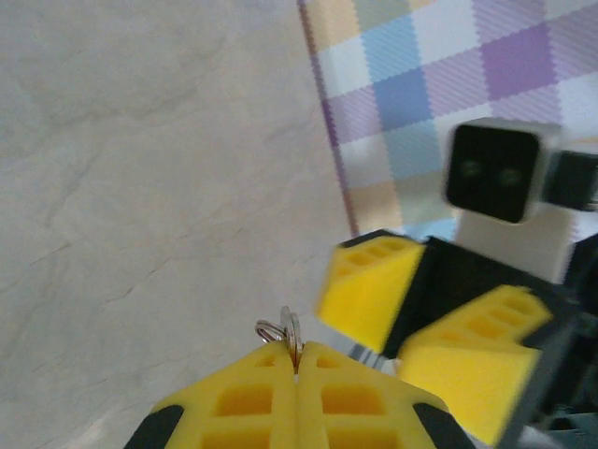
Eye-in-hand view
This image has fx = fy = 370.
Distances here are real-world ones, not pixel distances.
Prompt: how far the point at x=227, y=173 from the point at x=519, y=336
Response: A straight line from the point at x=227, y=173 to the point at x=519, y=336 would be 317mm long.

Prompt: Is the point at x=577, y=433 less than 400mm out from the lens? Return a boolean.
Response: true

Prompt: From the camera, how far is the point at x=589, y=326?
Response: As far as I can tell, the point at x=589, y=326 is 147mm from the camera.

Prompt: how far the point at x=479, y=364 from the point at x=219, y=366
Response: A string stretched from the point at x=479, y=364 to the point at x=219, y=366 would measure 270mm.

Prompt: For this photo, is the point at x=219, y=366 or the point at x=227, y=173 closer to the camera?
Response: Comparing the point at x=219, y=366 and the point at x=227, y=173, the smaller distance from the camera belongs to the point at x=219, y=366.

